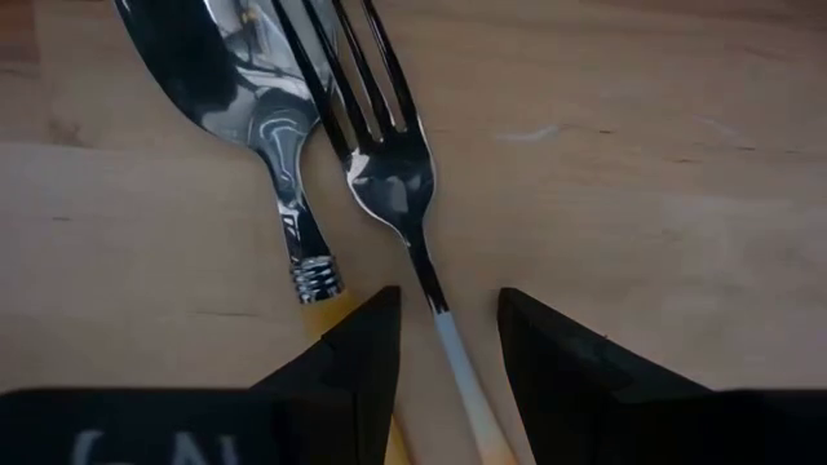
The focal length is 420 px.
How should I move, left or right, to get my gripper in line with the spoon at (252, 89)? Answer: Left.
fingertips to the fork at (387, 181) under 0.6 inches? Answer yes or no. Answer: No.
